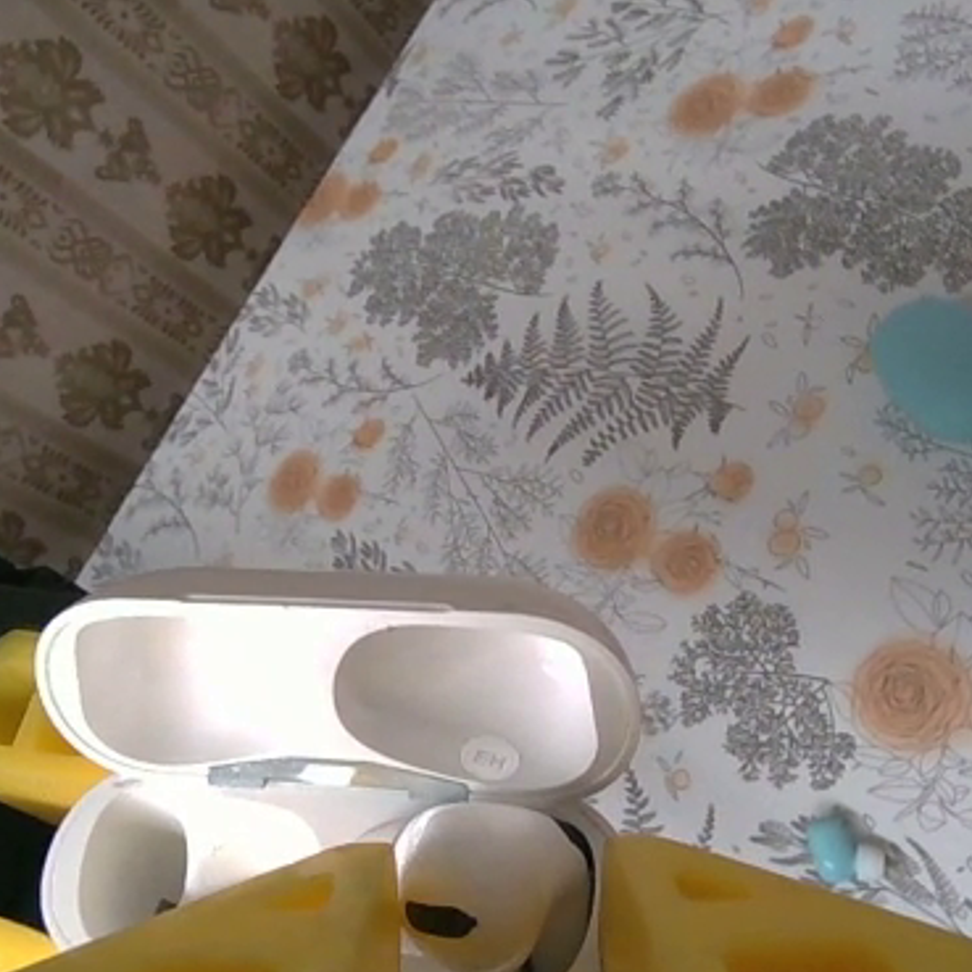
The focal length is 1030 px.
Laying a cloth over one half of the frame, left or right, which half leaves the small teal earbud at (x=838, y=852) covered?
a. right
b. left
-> a.
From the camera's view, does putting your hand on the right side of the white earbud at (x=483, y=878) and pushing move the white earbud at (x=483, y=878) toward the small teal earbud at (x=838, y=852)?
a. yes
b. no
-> b.
